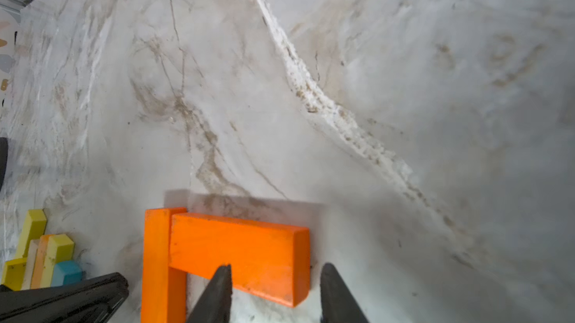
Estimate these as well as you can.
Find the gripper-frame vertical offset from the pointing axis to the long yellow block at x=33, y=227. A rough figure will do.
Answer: 15cm down
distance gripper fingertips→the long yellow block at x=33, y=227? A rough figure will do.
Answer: 37cm
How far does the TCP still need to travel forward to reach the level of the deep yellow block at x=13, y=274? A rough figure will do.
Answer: 13cm
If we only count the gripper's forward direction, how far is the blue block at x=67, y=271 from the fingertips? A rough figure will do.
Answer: 10cm
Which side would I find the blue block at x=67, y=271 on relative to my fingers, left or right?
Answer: Left
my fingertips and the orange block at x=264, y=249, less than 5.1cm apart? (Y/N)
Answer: Y
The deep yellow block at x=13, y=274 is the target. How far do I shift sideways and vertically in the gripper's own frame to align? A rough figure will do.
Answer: 30cm left, 18cm down
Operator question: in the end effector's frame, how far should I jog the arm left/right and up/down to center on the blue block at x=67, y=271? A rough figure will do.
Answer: 20cm left, 13cm down
